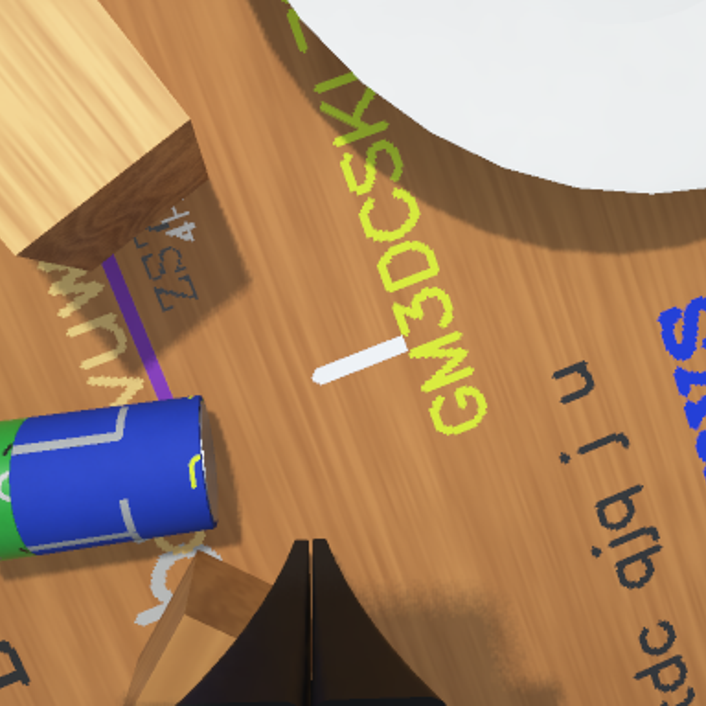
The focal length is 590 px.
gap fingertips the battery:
1.9 inches
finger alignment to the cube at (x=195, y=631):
left by 0.8 inches, down by 0.2 inches
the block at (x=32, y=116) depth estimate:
3.2 inches
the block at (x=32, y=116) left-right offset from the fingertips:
left by 1.5 inches
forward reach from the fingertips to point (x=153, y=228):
1.0 inches
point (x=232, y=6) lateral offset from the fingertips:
left by 0.6 inches
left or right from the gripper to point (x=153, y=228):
left
